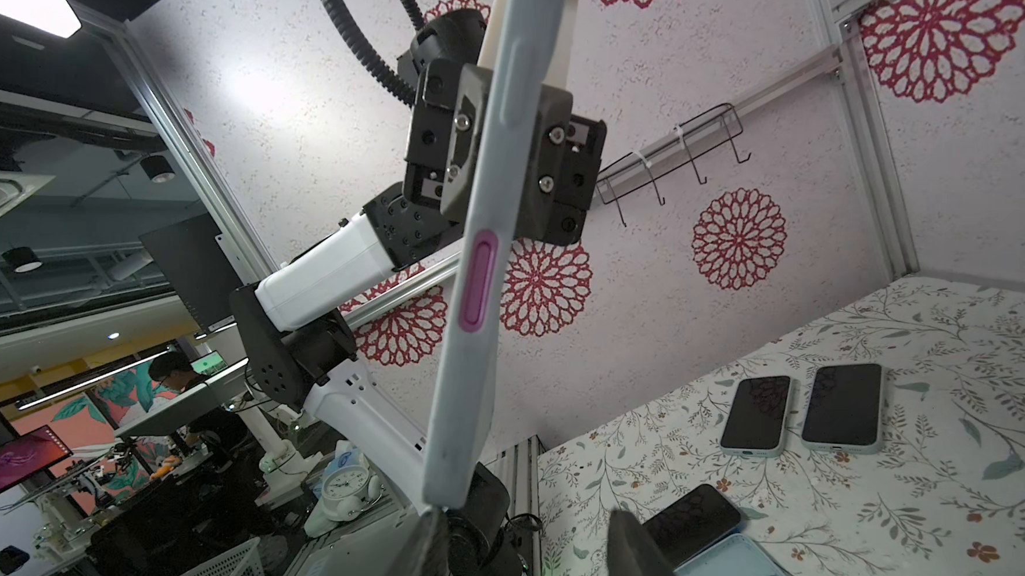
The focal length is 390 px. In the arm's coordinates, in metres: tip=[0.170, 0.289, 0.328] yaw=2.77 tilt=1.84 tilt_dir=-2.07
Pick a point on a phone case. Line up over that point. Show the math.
Phone case: pixel (476, 333)
Spot straight below the gripper: (524, 532)
Offset right in the image ≈ 0.011 m (measured parallel to the ground, though from here the point appears left of the landing spot)
Offset up in the image ≈ -0.001 m
Image right, in the arm's axes = (cos(yaw), sin(yaw)) = (cos(2.77), sin(2.77)) = (-0.932, 0.363)
Image up, in the arm's axes = (-sin(yaw), cos(yaw)) = (-0.363, -0.932)
Move = offset right × image right + offset up × image up = 0.011 × (-0.932, 0.363) + (-0.001) × (-0.363, -0.932) = (-0.010, 0.005) m
Goal = tip + move = (0.170, 0.289) + (-0.010, 0.005) = (0.160, 0.294) m
Length of the move = √((-0.010)² + 0.005²) = 0.011 m
Lined up to begin with (within 0.02 m)? 0.011 < 0.02, so yes
